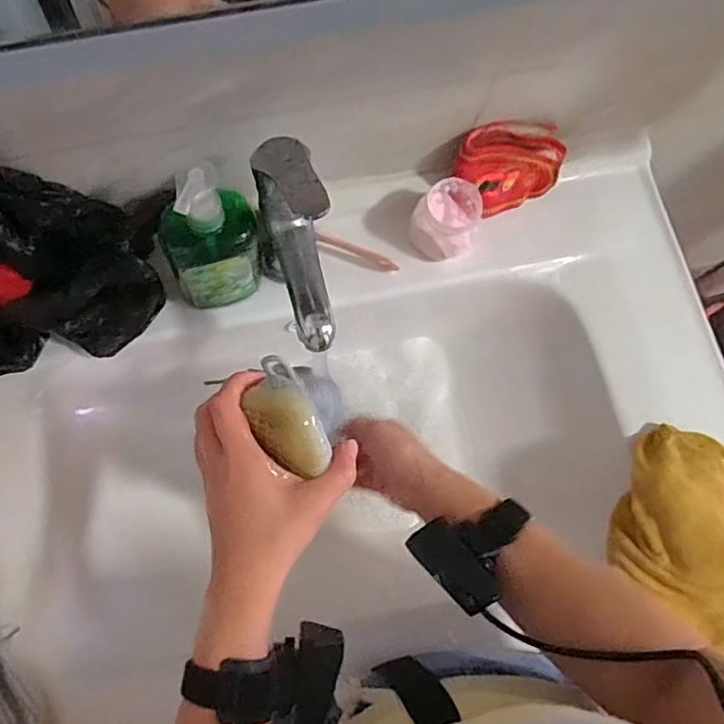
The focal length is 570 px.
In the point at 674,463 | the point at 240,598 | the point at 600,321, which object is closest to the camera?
the point at 240,598

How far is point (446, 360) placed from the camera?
666mm

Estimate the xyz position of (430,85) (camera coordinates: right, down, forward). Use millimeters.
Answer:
(58, -250, 555)

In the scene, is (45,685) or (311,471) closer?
(311,471)

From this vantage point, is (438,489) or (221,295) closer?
(438,489)

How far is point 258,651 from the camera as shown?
320 millimetres

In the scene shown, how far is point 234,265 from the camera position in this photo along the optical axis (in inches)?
19.30

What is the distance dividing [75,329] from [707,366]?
60.8 cm

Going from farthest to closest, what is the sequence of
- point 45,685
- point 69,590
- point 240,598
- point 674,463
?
point 674,463 > point 69,590 > point 45,685 > point 240,598

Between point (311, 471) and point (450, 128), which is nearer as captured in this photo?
point (311, 471)

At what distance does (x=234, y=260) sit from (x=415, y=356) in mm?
270

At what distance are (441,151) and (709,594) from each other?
0.46m

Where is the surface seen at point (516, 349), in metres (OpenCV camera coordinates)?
(0.153, -0.009, 0.612)

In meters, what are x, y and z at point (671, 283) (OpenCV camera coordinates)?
(0.303, -0.074, 0.625)

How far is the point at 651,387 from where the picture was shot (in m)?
0.62

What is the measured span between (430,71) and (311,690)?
0.52m

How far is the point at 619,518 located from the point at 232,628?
1.258 feet

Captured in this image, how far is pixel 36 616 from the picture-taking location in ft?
1.51

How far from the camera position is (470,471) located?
0.66 metres

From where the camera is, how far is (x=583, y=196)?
63.1 cm

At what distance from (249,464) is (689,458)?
16.26 inches

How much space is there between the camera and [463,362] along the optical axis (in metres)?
0.65

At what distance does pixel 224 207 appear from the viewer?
467 mm
